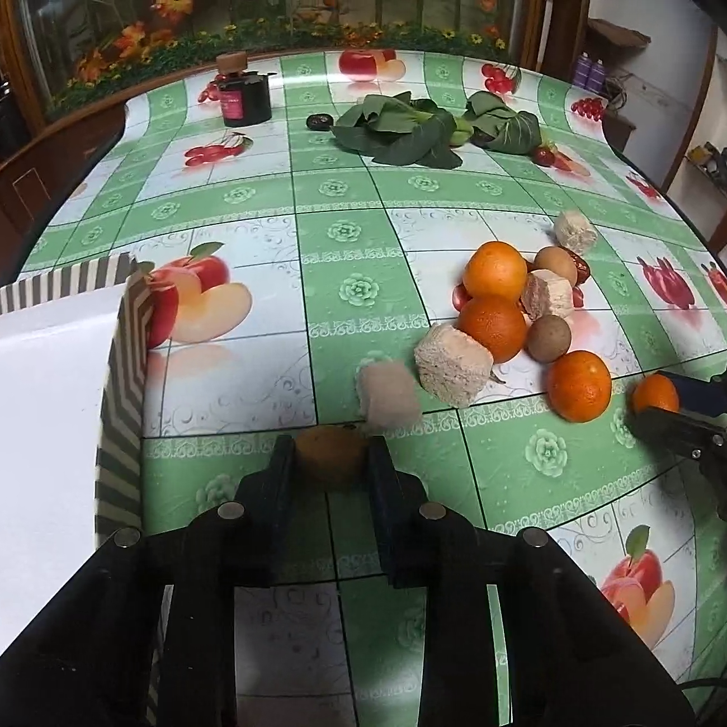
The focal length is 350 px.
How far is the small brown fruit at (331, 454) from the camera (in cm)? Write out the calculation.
Real size: about 2.2 cm
Edge pixels: (331, 425), (331, 490)
Size in pixels = 490 - 425 = 65 px
Distance = focal length * real size / size in pixels = 350 * 2.2 / 65 = 11.8 cm
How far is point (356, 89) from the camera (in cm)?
34.6
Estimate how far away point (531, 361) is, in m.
0.148
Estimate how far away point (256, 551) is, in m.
0.066
